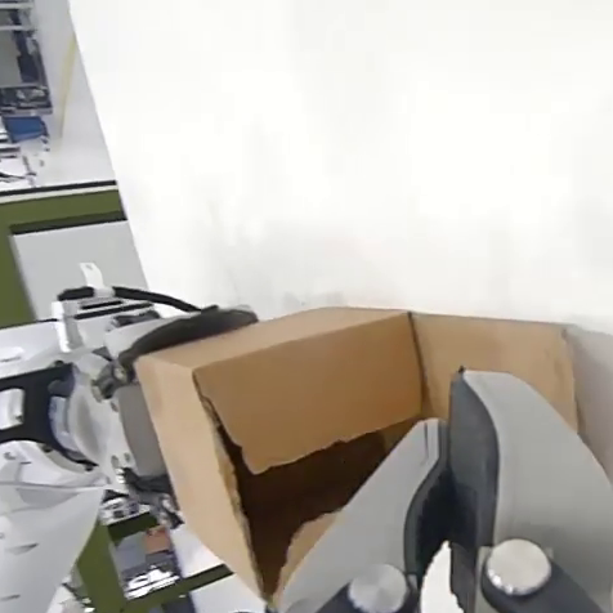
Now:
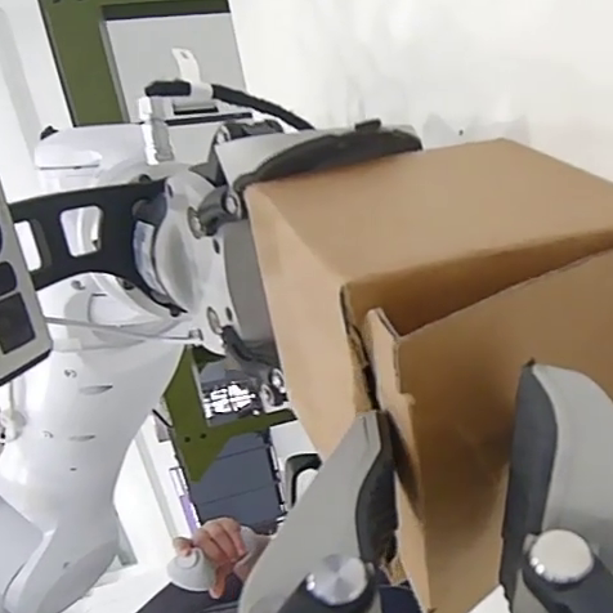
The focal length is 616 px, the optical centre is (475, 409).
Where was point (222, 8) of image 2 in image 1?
[119, 218]
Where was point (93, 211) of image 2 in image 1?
[16, 393]
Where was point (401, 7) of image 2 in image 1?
[257, 222]
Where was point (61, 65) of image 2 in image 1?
out of view
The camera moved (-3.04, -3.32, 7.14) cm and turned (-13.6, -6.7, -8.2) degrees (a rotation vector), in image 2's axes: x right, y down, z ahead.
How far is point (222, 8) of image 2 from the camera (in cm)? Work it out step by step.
Same point in image 1: (119, 218)
Lens distortion: too large to triangulate
Depth ≈ 77.3 cm
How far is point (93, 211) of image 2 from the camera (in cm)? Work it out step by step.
Same point in image 1: (16, 393)
Lens distortion: too large to triangulate
Depth ≈ 24.5 cm
